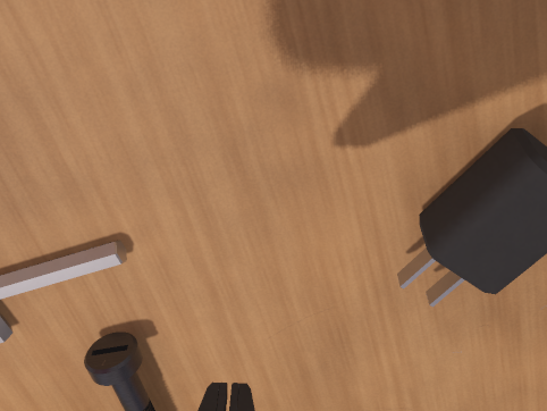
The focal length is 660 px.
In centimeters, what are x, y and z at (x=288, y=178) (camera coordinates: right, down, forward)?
(0.5, -0.8, 20.1)

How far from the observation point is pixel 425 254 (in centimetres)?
20.4

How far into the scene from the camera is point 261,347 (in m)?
0.242

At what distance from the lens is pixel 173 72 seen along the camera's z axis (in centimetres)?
18.2

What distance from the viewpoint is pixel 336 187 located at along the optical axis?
7.99 inches

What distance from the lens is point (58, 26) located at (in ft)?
0.572

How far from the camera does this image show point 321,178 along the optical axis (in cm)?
20.1

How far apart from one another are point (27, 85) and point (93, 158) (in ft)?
0.091

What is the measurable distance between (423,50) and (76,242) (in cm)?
12.4

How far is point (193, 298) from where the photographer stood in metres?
0.229

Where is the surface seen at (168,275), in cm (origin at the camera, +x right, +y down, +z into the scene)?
(-3.5, 2.3, 22.3)

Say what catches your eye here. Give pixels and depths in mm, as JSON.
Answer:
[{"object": "hex key", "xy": [27, 281], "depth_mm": 215}, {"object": "bolt", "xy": [119, 371], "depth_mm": 224}, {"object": "plug", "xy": [501, 217], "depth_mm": 181}]

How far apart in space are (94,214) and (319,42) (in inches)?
3.50

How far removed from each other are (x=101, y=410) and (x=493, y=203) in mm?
172

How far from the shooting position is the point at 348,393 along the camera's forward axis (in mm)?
256
